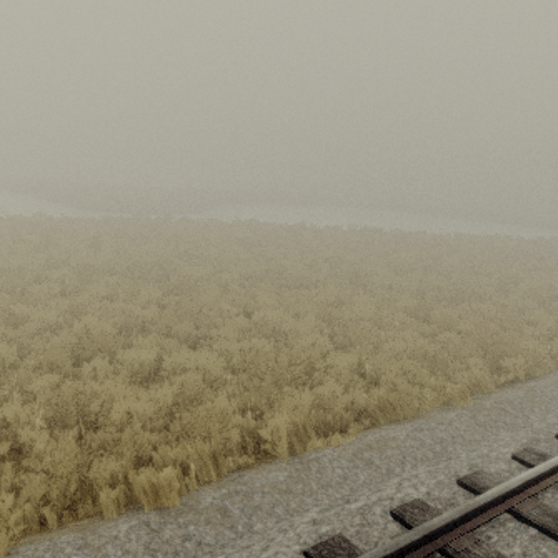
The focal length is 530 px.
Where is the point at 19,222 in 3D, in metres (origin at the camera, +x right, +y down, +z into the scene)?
(-12.21, -2.67, 23.84)

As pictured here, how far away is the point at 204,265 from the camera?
18231 millimetres

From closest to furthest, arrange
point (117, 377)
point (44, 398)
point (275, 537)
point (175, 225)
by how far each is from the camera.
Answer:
point (275, 537) < point (44, 398) < point (117, 377) < point (175, 225)

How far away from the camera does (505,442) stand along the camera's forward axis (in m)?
7.22

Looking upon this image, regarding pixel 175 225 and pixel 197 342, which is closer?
pixel 197 342

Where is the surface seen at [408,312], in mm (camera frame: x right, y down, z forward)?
(3456, 831, 15006)

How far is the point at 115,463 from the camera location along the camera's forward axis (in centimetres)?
610

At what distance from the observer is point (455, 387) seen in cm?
894

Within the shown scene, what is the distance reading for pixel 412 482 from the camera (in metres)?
6.06

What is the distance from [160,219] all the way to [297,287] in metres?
15.5

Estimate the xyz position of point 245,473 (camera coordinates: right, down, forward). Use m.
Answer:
(-0.41, 2.19, 6.33)

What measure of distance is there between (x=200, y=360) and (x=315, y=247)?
623 inches

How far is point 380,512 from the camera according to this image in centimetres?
544

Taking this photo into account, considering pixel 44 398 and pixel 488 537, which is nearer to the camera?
pixel 488 537

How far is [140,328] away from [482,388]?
687 centimetres

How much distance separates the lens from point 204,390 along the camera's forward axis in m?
8.13

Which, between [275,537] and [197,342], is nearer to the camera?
[275,537]

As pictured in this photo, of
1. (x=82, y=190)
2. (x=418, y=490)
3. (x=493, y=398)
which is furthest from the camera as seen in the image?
(x=82, y=190)

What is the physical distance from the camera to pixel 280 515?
5.43m
